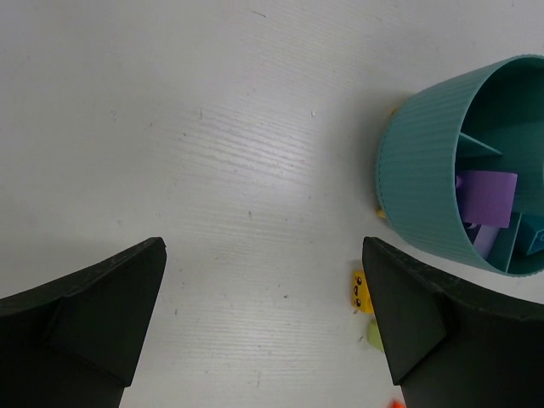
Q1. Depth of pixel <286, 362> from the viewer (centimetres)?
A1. About 27.1 cm from the camera.

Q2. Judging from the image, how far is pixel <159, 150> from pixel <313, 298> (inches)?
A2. About 6.6 in.

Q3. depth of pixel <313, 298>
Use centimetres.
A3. About 27.6 cm.

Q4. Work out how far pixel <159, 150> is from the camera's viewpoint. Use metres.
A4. I'd say 0.224 m.

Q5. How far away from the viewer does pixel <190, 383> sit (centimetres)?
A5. About 24.3 cm from the camera.

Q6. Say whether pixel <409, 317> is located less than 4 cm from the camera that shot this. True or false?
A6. False.

